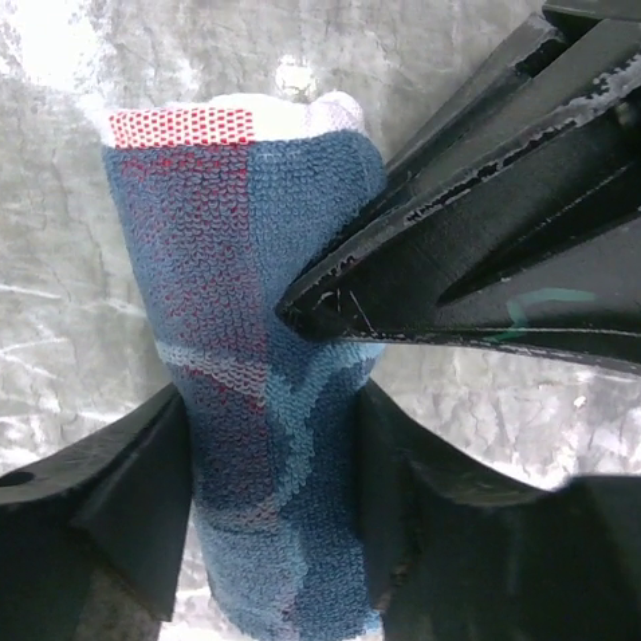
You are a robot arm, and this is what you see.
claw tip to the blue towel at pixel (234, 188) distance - 6.5 cm.
